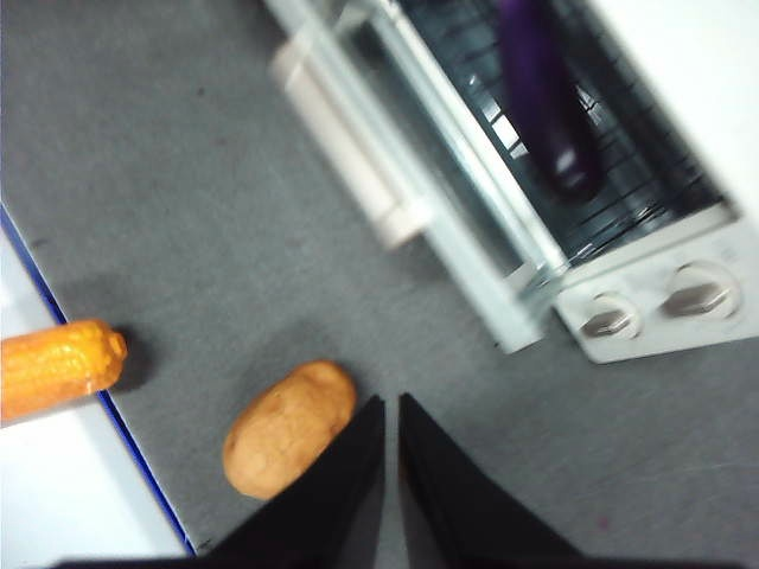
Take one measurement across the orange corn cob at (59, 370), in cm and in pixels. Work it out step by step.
Real span: about 4.3 cm
Edges: (49, 327), (68, 404)
Apparent span = sqrt((68 - 49)^2 + (404 - 327)^2) = 79 px
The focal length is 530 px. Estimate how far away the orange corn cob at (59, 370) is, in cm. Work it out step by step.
Depth = focal length * real span / apparent span = 530 * 4.3 / 79 = 28.8 cm
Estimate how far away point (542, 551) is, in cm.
6.6
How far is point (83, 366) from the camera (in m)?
0.284
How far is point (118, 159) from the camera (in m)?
0.376
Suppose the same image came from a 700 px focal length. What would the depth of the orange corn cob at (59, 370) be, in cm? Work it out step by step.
Depth = focal length * real span / apparent span = 700 * 4.3 / 79 = 38.1 cm
